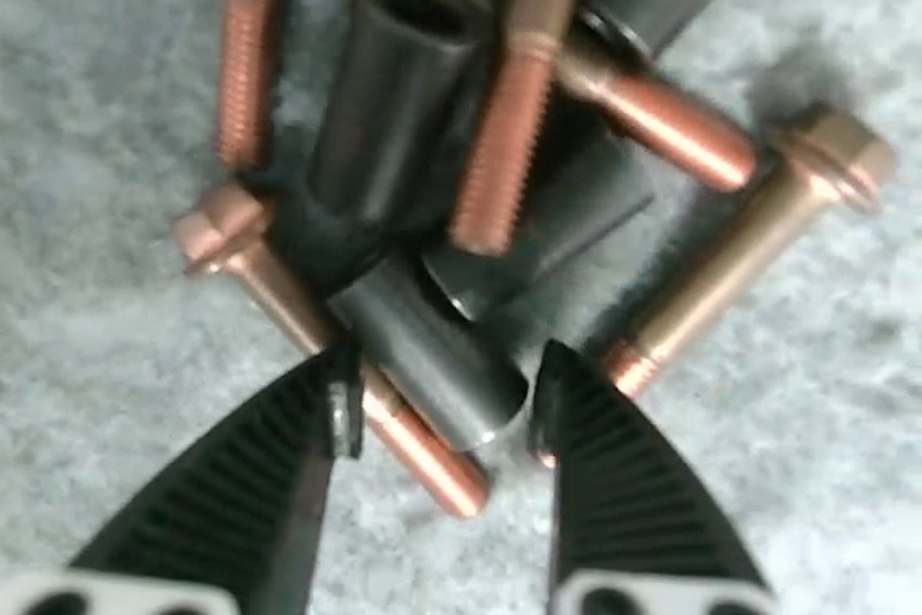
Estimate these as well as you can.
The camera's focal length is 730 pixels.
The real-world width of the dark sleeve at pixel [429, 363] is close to 15 mm.
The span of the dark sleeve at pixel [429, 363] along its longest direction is 33 mm.
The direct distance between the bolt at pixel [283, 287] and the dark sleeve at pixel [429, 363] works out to 26 mm.
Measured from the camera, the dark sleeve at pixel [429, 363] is 112 mm away.
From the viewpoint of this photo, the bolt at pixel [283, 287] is 116 mm away.
